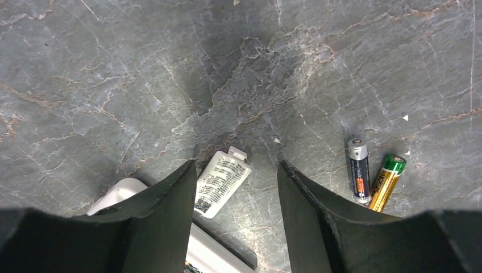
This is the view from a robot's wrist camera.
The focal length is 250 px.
**fingertips to the dark battery at x=357, y=145 under 5 centimetres? (Y/N)**
N

